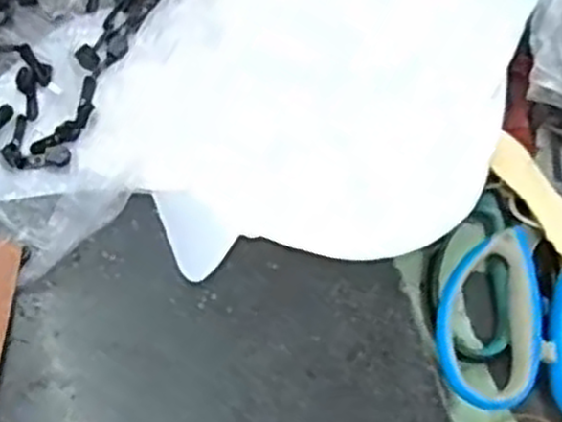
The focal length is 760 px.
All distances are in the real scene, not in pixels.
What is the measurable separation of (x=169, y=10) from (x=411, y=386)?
8.27 inches

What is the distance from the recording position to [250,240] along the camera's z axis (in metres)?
0.384

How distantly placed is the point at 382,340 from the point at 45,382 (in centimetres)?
16.4

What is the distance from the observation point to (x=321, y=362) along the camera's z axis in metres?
0.376

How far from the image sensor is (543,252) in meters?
0.431

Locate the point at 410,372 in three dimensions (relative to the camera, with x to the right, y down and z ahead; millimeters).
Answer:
(58, 78, 382)

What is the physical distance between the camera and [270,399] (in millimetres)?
364

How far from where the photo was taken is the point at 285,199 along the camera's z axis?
388mm

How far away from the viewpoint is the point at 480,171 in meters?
0.405

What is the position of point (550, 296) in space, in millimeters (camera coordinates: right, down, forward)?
(131, 45, 429)

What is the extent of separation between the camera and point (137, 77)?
14.02 inches

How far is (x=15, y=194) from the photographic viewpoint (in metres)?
0.364

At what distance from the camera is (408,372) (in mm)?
382

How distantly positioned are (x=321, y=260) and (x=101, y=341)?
0.383 feet

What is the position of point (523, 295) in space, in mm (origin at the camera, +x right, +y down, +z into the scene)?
(114, 43, 413)
